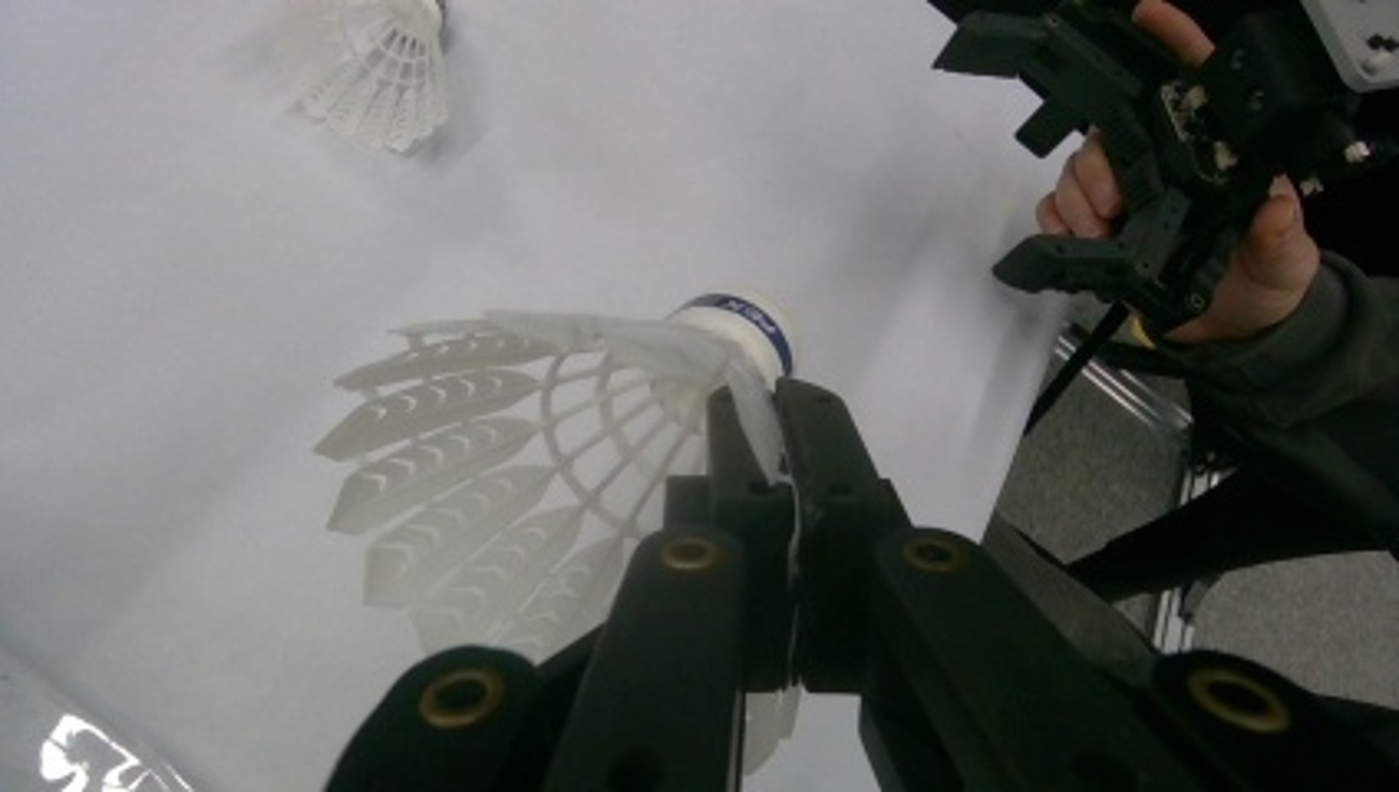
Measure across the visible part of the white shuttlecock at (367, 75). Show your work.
Actual size ≈ 5.9 cm
Edges: (292, 75), (443, 75)
Size in the image = 443 - 292 = 151 px
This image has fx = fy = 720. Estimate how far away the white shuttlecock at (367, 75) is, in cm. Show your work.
Depth = focal length * actual size / size in the image = 720 * 5.9 / 151 = 28.1 cm
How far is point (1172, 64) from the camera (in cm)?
28.8
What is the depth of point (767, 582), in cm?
8.1
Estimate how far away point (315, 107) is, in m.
0.288
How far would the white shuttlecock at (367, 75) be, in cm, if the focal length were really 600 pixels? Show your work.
Depth = focal length * actual size / size in the image = 600 * 5.9 / 151 = 23.4 cm
